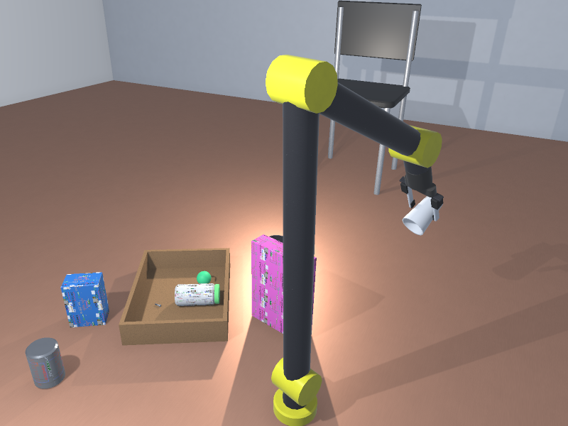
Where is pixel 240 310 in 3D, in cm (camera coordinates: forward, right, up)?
(148.3, -13.9, -31.1)

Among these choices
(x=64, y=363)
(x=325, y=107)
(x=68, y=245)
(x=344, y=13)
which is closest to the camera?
(x=325, y=107)

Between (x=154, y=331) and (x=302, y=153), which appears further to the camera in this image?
(x=154, y=331)

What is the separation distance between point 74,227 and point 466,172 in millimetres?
2020

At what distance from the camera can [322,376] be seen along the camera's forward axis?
1246mm

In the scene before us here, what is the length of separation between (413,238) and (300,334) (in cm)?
106.1

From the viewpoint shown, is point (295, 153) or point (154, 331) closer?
point (295, 153)

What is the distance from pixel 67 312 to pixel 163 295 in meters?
0.29

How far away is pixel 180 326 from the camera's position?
1.32m

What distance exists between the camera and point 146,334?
4.337 ft

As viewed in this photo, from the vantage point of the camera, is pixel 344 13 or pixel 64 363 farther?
pixel 344 13

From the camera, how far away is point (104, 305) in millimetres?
1408

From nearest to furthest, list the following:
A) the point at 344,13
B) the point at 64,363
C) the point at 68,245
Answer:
1. the point at 64,363
2. the point at 68,245
3. the point at 344,13

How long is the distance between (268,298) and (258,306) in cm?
6.1

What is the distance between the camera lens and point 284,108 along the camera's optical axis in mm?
784

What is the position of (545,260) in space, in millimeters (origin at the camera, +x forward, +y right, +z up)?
(1799, 1010, -182)

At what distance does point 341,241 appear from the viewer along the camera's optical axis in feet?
6.21

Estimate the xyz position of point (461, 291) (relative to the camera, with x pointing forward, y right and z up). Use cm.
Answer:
(160.4, 61.2, -27.0)

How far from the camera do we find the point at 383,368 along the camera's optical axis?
1.28 metres

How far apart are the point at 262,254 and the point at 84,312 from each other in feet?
1.83

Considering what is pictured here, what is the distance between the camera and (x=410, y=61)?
2.35 m

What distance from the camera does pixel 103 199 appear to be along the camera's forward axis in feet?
7.17

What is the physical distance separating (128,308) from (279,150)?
1.70 m
